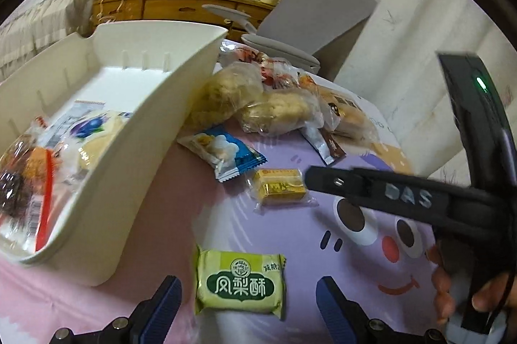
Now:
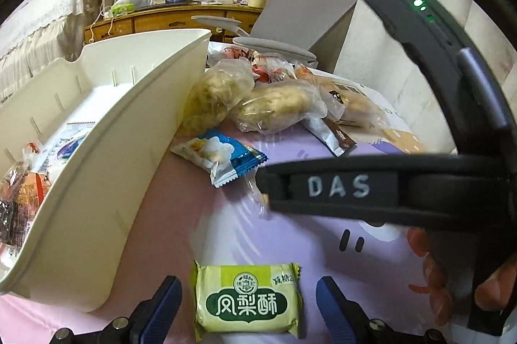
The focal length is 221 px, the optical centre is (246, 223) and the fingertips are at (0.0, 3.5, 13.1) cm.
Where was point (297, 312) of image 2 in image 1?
[281, 296]
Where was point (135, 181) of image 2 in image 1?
[148, 168]
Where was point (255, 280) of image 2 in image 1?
[248, 266]
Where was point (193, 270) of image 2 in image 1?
[195, 253]
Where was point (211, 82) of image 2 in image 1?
[224, 83]
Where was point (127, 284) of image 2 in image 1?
[132, 261]
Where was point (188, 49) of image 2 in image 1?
[207, 48]
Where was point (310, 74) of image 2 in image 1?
[313, 83]
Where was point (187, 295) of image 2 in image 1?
[187, 274]
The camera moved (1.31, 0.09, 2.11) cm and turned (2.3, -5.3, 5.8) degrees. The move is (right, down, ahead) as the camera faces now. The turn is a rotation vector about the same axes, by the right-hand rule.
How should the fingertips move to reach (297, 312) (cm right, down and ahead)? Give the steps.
In image 1: (281, 296)
Lens distortion: small
Without the rotation = (281, 296) rotated by (-2.3, 5.3, -5.8) degrees = (311, 302)
Shift in x = 311 - 297 = 14 px
Pixels from centre = 311 - 246 = 65 px
Depth = (focal length * move right - pixels from centre * move ahead) / shift = (221 * 1.31 - 65 * 2.11) / 14 = (289.51 - 137.15) / 14 = 152.36 / 14 = 10.9 cm
Right of the camera ≈ 2.7 cm
Down from the camera ≈ 4.8 cm
From the fingertips = (right, down, depth) - fingertips = (2.7, 4.8, 10.9) - (0.0, 3.5, 13.1) = (2.7, 1.3, -2.2) cm
Between the fingers? maybe
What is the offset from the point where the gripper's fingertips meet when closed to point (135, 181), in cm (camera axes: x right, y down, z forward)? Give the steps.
In image 1: (148, 168)
Lens distortion: significant, but it mostly cancels in the depth
Without the rotation = (148, 168) rotated by (-2.3, 5.3, -5.8) degrees = (168, 188)
Shift in x = 168 - 135 = 33 px
Pixels from centre = 168 - 246 = -78 px
Depth = (focal length * move right - pixels from centre * move ahead) / shift = (221 * 1.31 - (-78) * 2.11) / 33 = (289.51 - (-164.58)) / 33 = 454.09 / 33 = 13.8 cm
Right of the camera ≈ -7.7 cm
Down from the camera ≈ -2.9 cm
From the fingertips = (right, down, depth) - fingertips = (-7.7, -2.9, 13.8) - (0.0, 3.5, 13.1) = (-7.7, -6.4, 0.7) cm
Between the fingers? no
